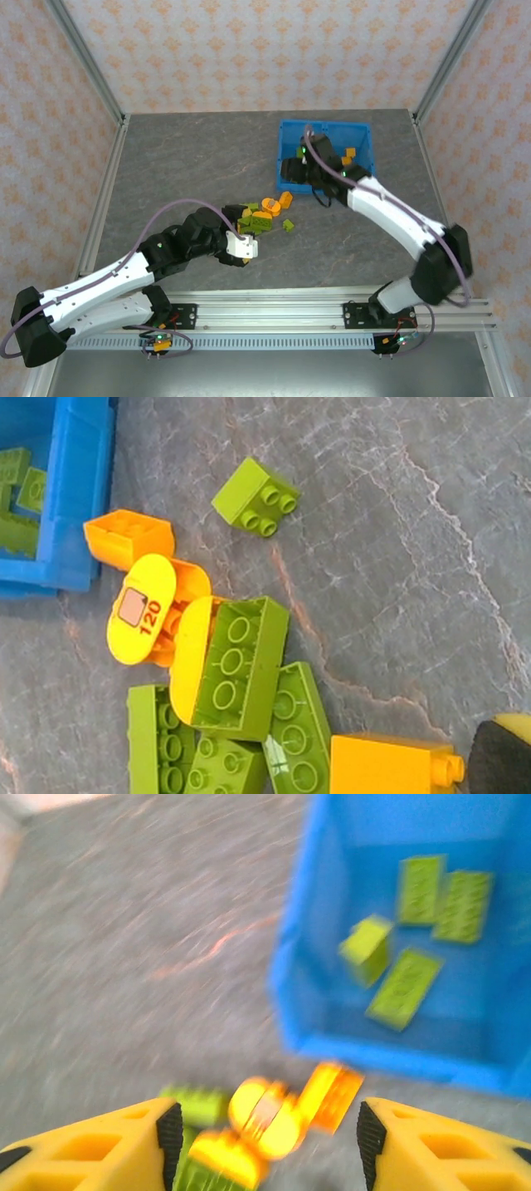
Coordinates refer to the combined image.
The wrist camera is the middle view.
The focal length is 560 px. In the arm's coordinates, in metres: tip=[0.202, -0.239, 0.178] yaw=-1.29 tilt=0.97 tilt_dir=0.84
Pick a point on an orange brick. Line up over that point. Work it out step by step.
Orange brick: pixel (129, 538)
Spot straight below the gripper: (469, 723)
Gap right in the picture ≈ -0.158 m
Gap up in the picture ≈ 0.101 m
Picture right, in the arm's axes = (cos(yaw), sin(yaw)) = (cos(-1.29), sin(-1.29)) = (0.277, -0.961)
Picture up, in the arm's axes = (-sin(yaw), cos(yaw)) = (0.961, 0.277)
Move = gap right × picture right + gap up × picture up = -0.158 × (0.277, -0.961) + 0.101 × (0.961, 0.277) = (0.053, 0.180) m
Goal = tip + move = (0.202, -0.239) + (0.053, 0.180) = (0.255, -0.059) m
Length of the move = √(0.053² + 0.180²) = 0.188 m
Already lined up (within 0.02 m)? 0.188 ≥ 0.02, so no
